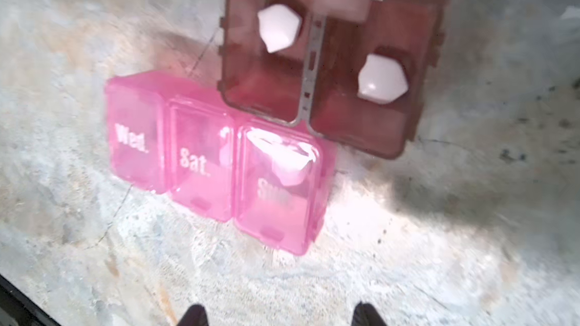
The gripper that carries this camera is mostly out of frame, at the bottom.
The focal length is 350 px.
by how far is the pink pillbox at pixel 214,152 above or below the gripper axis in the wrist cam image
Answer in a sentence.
The tool-frame vertical offset from the gripper line to the pink pillbox at pixel 214,152 comes out to 3.0cm up.
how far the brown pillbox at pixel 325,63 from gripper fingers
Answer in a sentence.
The straight-line distance between the gripper tips and the brown pillbox at pixel 325,63 is 6.9cm.
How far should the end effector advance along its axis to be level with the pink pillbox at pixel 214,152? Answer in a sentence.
Along the gripper's pointing direction, the pink pillbox at pixel 214,152 lies ahead of the fingertips by 3.5cm.
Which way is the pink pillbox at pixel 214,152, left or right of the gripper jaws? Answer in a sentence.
With the gripper as reference, the pink pillbox at pixel 214,152 sits to the left.
